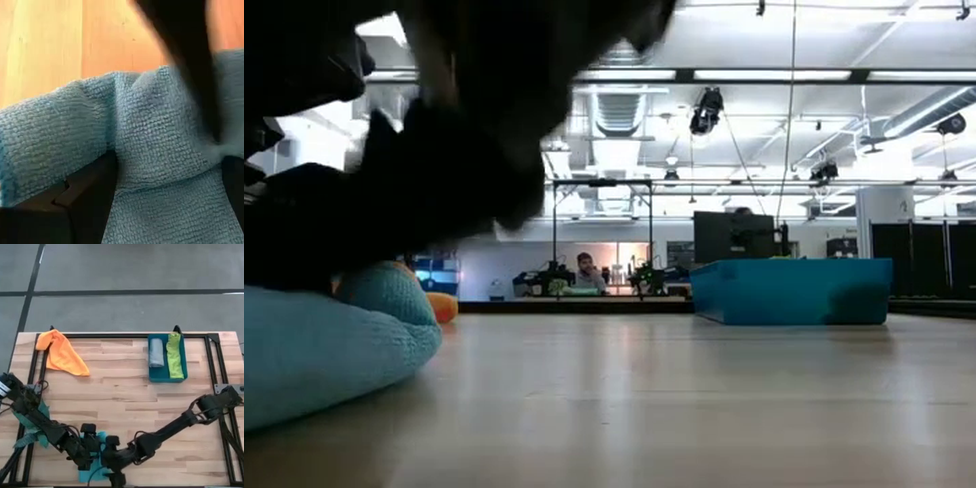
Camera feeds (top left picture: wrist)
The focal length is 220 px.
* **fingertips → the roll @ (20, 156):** 0.066 metres
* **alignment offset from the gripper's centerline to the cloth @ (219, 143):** Right 0.023 metres / up 0.011 metres
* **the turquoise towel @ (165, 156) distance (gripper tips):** 0.011 metres
